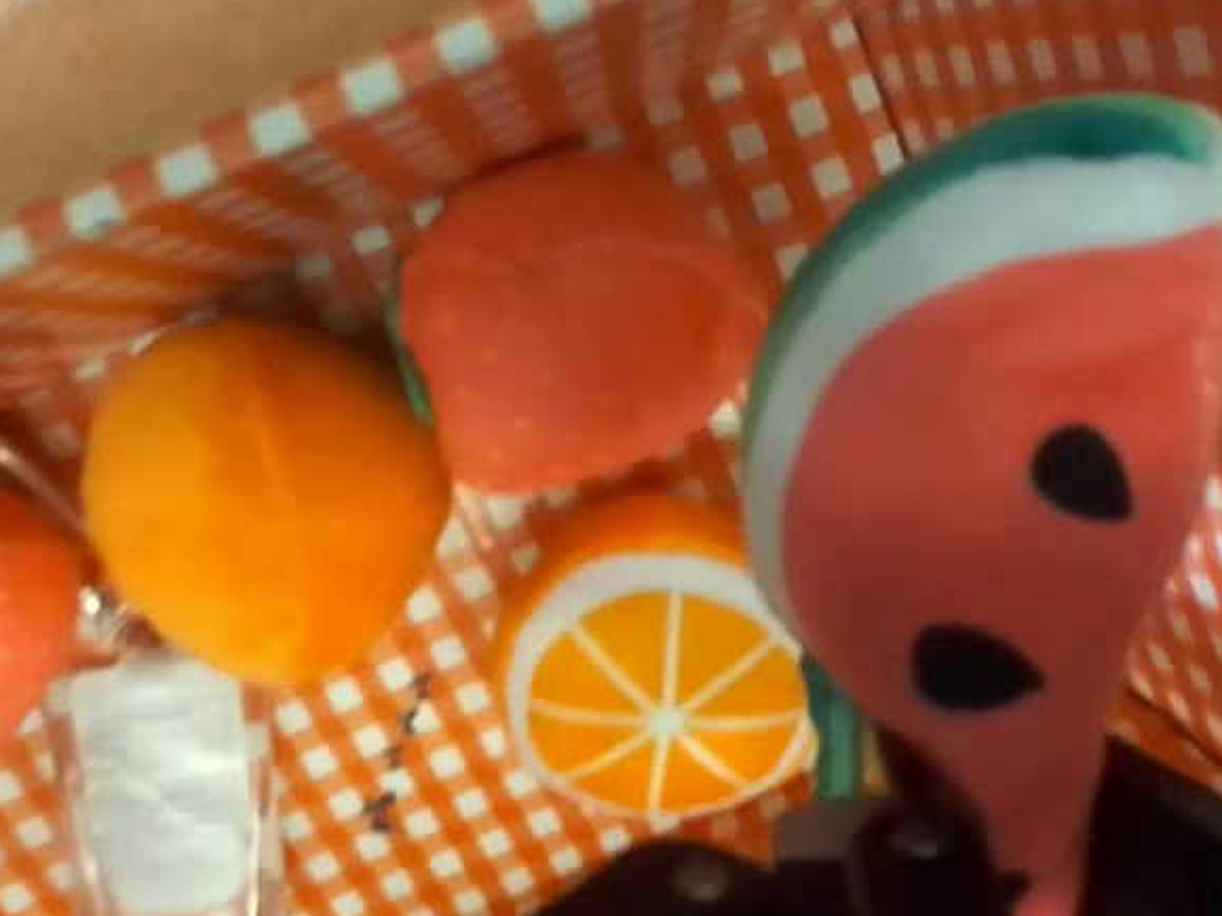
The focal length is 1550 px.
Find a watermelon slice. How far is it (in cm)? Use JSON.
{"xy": [1003, 456], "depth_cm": 13.1}
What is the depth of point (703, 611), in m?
0.24
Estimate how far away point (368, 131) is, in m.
0.17
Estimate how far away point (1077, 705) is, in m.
0.14
